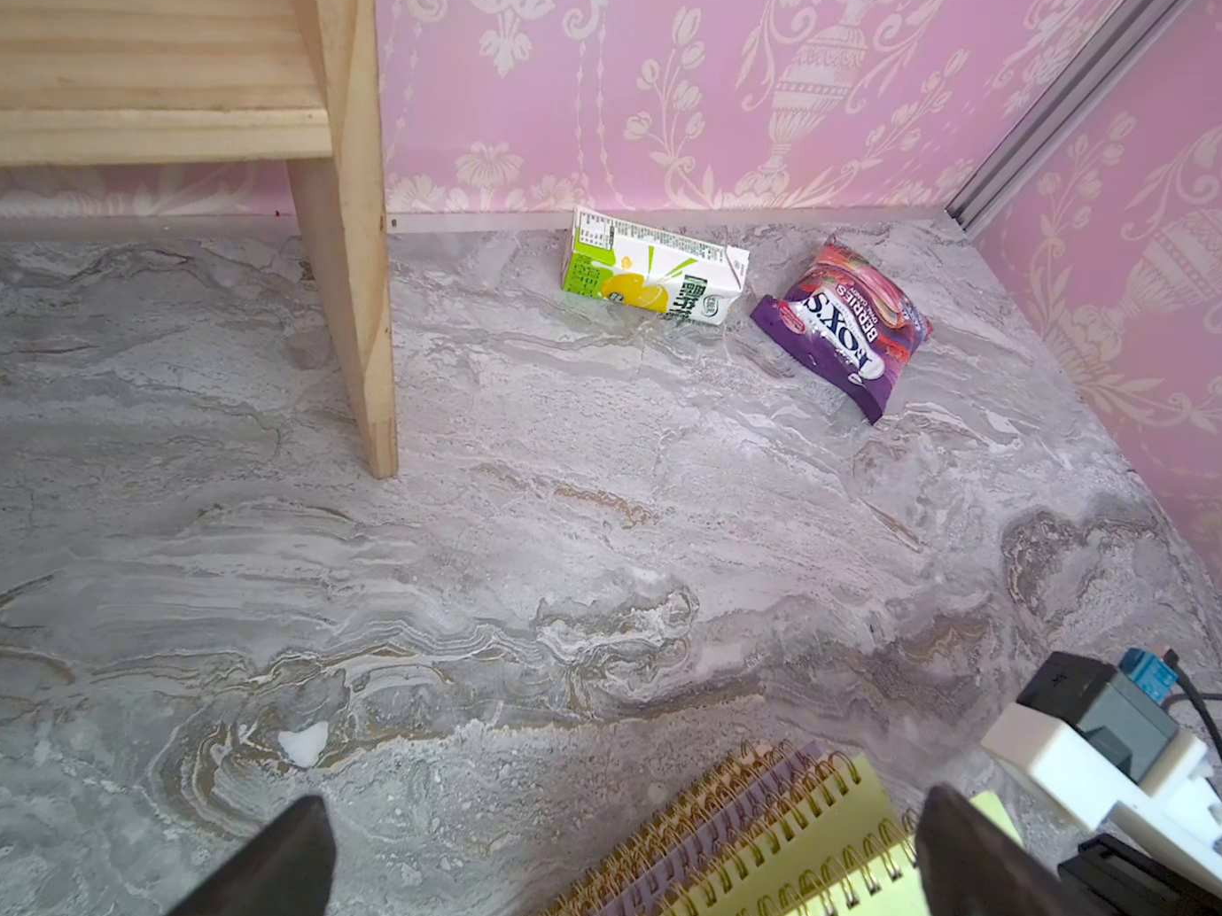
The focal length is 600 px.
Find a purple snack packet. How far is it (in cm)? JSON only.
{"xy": [844, 322], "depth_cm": 49.0}
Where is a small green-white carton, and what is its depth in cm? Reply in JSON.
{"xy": [656, 270], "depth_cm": 44.3}
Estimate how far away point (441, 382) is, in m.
0.394
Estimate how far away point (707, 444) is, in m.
0.437
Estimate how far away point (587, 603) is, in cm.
35.5
